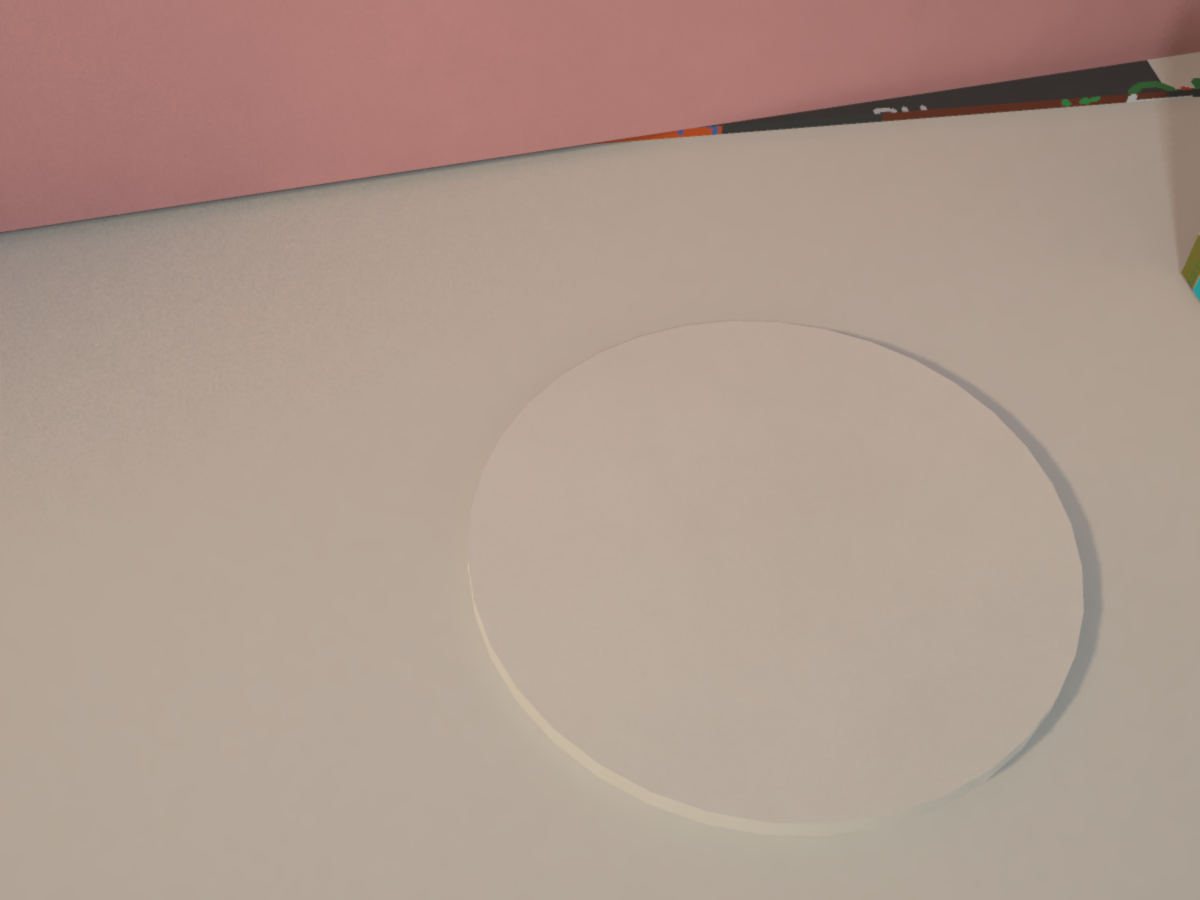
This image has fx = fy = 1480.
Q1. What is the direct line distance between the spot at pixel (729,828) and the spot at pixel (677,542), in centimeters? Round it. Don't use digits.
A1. Five centimetres

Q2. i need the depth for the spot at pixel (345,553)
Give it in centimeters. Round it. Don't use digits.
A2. Twenty-four centimetres

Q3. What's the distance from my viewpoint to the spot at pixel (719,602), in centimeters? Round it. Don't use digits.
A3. Twenty-three centimetres

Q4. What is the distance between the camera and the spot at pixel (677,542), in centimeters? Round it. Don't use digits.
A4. Twenty-four centimetres

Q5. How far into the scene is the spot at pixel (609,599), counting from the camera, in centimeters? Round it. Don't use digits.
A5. Twenty-three centimetres

